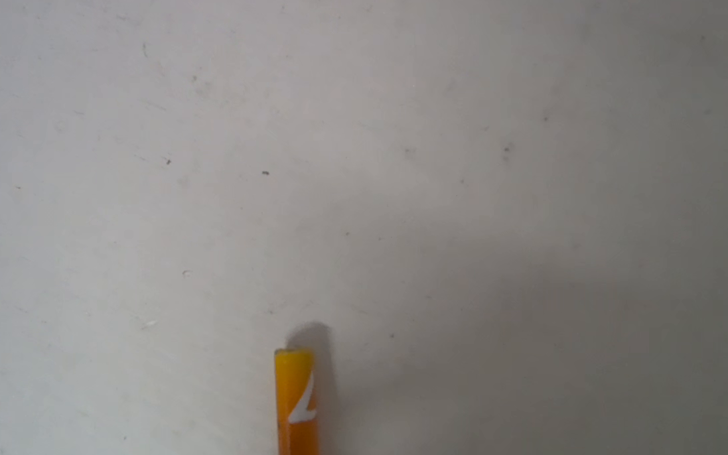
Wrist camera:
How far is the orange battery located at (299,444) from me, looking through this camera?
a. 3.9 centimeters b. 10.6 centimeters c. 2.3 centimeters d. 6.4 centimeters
b
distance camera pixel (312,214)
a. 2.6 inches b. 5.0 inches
b
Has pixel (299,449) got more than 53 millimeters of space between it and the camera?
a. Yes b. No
a
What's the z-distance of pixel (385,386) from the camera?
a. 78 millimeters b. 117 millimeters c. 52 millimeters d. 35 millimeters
b
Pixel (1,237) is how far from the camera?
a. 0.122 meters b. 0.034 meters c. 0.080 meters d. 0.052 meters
a
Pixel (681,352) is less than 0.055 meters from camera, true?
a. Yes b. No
b
